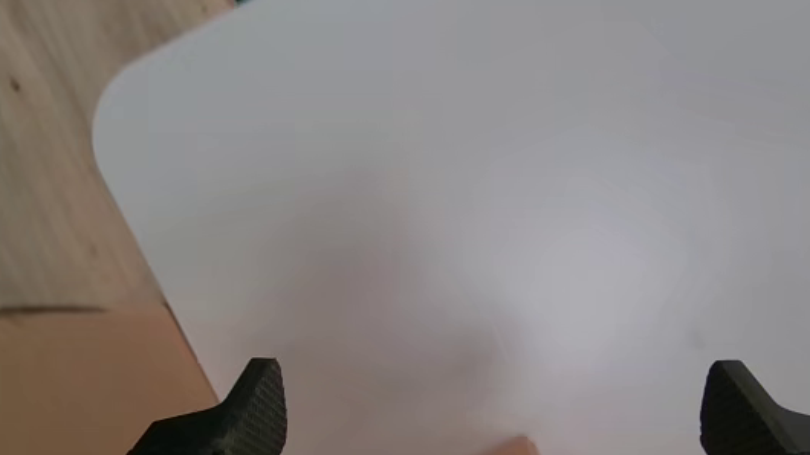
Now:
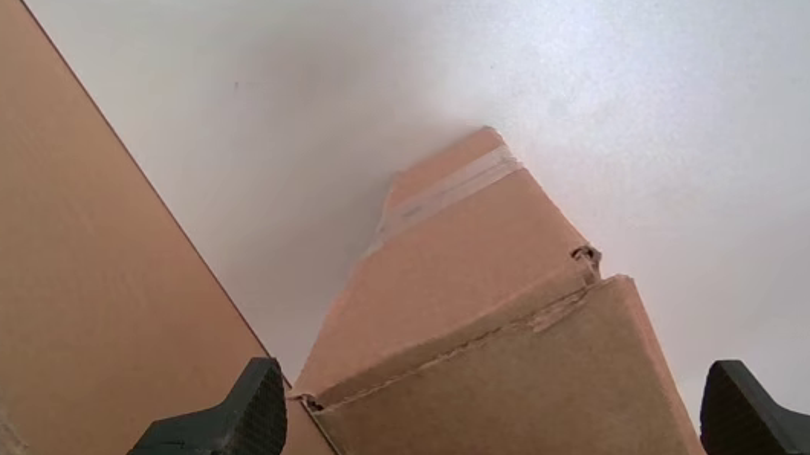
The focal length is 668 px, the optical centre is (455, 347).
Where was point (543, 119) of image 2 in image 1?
[568, 431]
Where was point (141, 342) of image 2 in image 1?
out of view
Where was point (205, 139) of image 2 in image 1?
[302, 434]
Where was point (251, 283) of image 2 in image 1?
out of view
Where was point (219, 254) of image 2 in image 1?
out of view
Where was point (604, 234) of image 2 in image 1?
out of view
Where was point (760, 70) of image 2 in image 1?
hidden
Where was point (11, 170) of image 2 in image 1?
out of view
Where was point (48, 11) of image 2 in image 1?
[201, 339]
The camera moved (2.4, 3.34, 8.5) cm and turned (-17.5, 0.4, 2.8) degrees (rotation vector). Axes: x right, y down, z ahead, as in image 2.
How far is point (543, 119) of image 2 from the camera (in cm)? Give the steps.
Same point in image 1: (568, 431)
Lens distortion: small
Without the rotation = (568, 431) rotated by (17.5, -0.4, -2.8) degrees = (563, 220)
Shift in y = 220 - 119 = 101 px
Pixels from centre = 220 - 347 = -127 px
Depth = (focal length * move down - pixels from centre * move ahead) / shift = (668 * 3.34 - (-127) * 8.5) / 101 = (2231.12 - (-1079.5)) / 101 = 3310.62 / 101 = 32.8 cm
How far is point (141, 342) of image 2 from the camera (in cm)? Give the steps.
Same point in image 1: out of view, so can't triangulate
Depth ~ 26.5 cm
